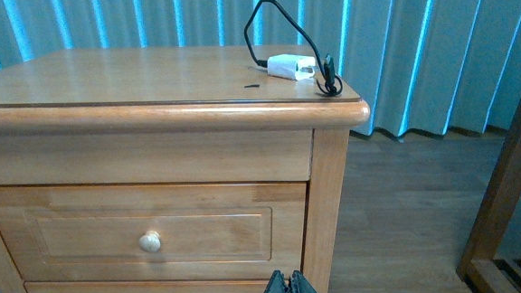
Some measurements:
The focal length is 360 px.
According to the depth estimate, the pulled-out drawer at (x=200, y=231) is 43.1 cm from the camera.
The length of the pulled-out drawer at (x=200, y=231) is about 36.7 cm.
